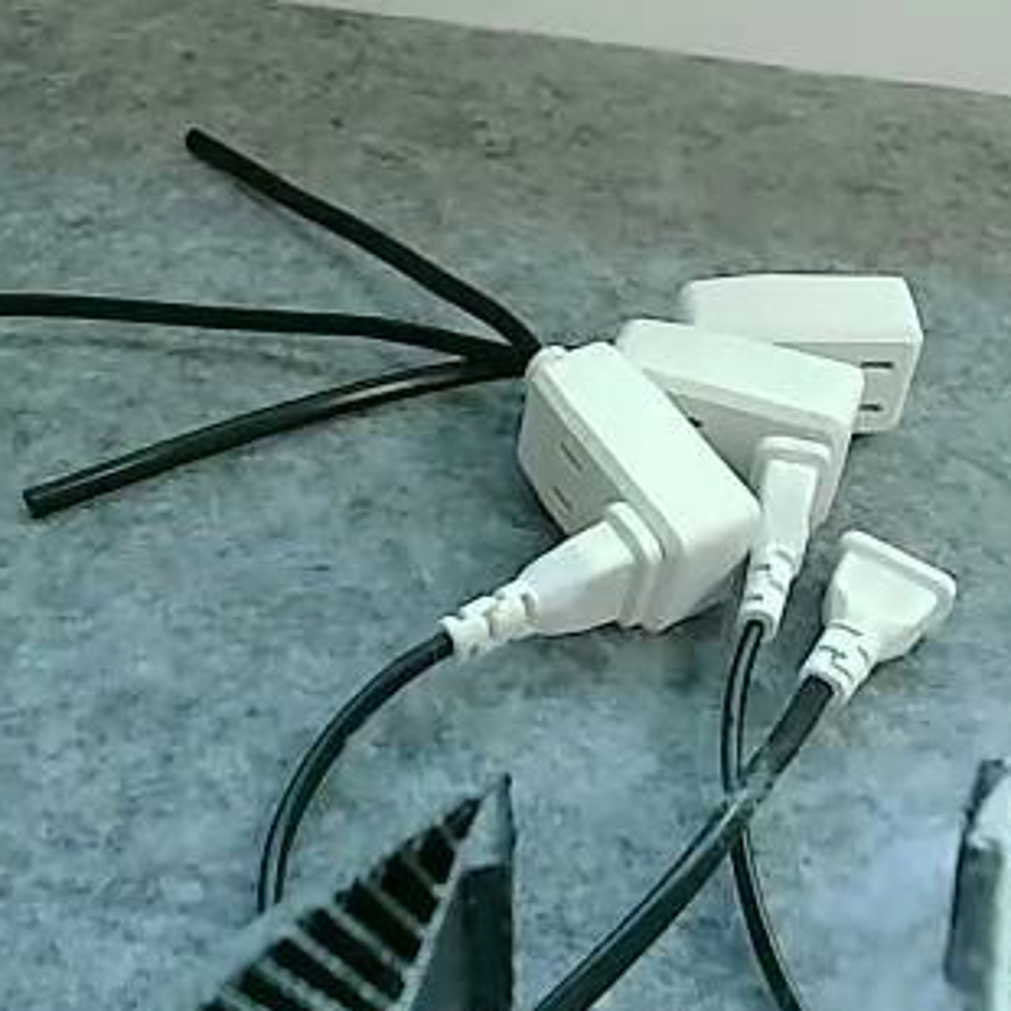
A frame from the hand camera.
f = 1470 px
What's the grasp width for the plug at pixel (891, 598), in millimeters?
about 18 millimeters
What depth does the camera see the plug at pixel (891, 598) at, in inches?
about 10.3 inches
